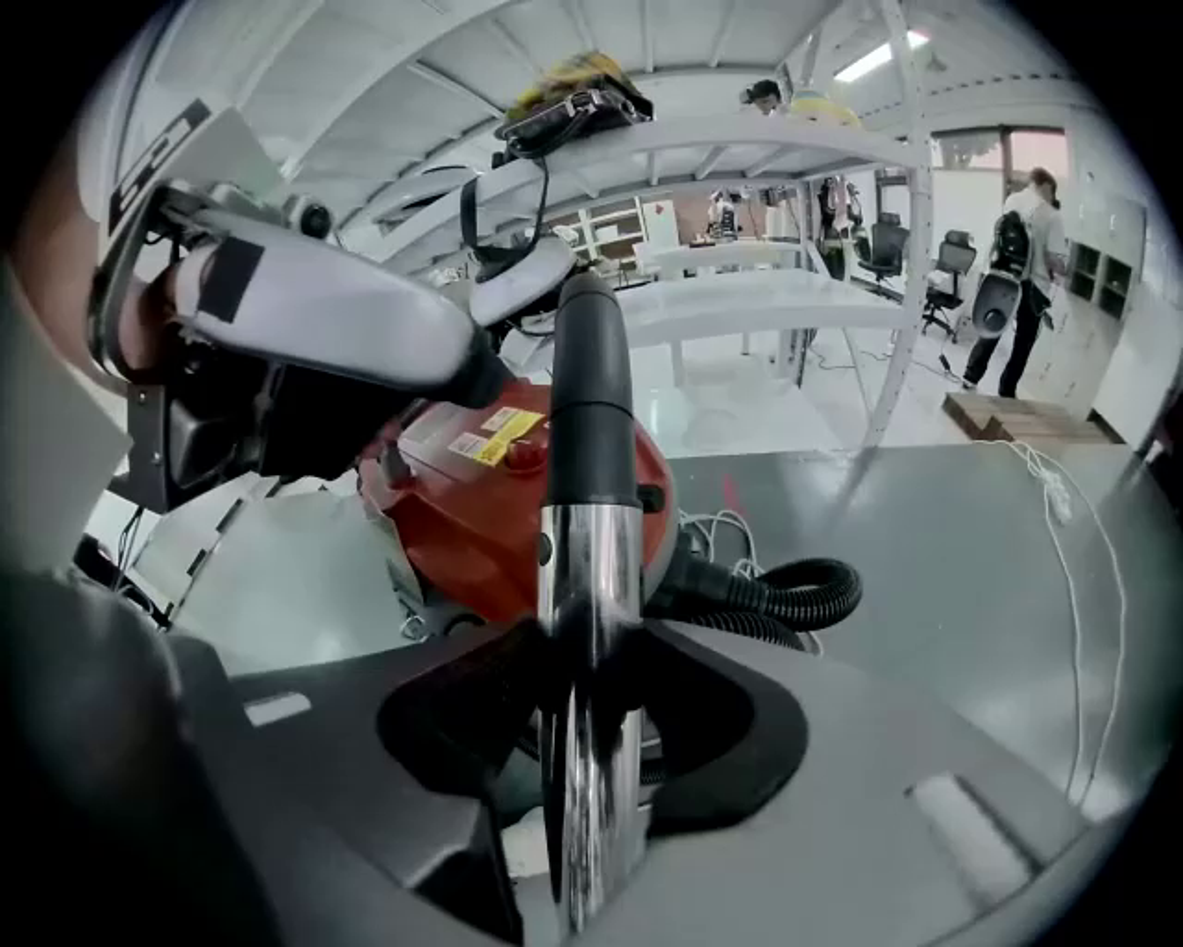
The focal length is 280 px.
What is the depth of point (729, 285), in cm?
67.6
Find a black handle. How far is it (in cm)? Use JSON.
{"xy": [594, 455], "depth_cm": 9.3}
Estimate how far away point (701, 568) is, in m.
0.24
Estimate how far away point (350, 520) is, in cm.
95.2
